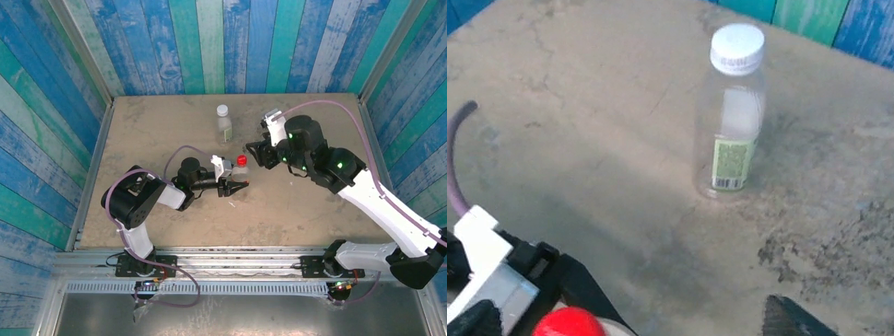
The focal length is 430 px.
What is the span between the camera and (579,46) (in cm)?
63.5

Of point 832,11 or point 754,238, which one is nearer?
point 754,238

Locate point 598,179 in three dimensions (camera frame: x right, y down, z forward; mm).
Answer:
(-86, 14, 502)

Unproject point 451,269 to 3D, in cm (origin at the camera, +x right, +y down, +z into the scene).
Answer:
(-14.1, 6.6, 26.3)

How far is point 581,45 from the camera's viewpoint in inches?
25.08

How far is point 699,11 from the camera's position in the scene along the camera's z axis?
670 mm

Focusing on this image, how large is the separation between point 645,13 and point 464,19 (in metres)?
0.343

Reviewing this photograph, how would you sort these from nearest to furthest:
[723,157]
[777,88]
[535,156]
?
[723,157] < [535,156] < [777,88]

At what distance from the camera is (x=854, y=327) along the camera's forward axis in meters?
0.406

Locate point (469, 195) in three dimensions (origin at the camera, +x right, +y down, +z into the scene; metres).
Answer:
(-0.242, 0.033, 0.493)

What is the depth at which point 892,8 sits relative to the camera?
554 mm

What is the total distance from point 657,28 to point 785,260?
39.4 cm

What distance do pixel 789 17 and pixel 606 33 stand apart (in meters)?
0.269

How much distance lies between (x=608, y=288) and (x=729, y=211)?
0.154 m

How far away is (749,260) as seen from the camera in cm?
44.3

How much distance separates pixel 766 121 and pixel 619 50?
0.240 metres

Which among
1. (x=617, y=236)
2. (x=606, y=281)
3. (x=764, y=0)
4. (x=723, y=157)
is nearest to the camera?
(x=723, y=157)

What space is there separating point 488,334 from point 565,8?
2.268ft

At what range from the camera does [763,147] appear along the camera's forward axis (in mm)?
523

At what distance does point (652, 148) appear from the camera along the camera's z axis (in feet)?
1.726

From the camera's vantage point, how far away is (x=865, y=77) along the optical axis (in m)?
0.581

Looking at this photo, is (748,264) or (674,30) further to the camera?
(674,30)
